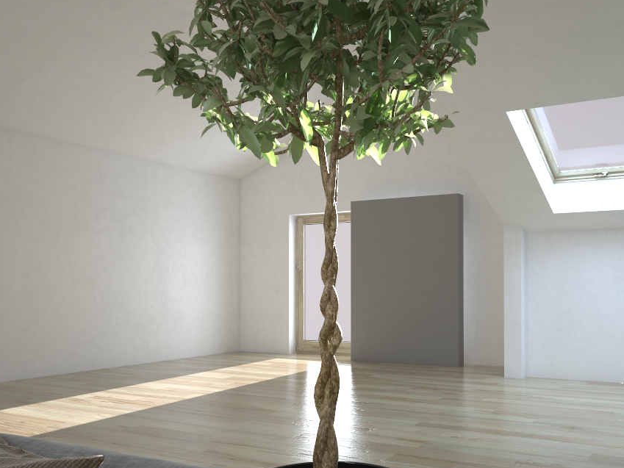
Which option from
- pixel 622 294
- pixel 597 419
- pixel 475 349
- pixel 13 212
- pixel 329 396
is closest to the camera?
pixel 329 396

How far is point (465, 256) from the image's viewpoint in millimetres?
8566

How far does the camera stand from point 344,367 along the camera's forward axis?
8221 millimetres

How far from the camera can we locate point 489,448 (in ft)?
13.0

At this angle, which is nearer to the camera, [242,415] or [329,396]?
[329,396]

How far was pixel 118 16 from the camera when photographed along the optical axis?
20.9ft

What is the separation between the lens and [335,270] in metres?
1.54

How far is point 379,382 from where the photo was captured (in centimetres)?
689

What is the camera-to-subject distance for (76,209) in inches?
324

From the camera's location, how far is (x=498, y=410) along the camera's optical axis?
5217mm

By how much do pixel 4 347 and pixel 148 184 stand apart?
2887 mm

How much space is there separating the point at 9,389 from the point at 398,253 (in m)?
4.85

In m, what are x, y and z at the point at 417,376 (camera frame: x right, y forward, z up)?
(1.20, 7.31, -1.63)

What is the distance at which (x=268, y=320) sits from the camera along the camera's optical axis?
1029 centimetres

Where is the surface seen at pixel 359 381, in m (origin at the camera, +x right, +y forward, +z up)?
(0.51, 6.97, -1.60)

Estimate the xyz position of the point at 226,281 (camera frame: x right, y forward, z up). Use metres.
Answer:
(-1.34, 10.41, -0.76)

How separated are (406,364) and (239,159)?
399 cm

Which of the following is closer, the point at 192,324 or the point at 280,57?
the point at 280,57

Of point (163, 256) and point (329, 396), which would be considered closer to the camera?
point (329, 396)

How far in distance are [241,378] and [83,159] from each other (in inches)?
133

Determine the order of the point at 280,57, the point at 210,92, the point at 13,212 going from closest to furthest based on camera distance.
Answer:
1. the point at 280,57
2. the point at 210,92
3. the point at 13,212

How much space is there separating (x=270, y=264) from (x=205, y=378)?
3.25 m

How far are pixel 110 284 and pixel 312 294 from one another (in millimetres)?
3026
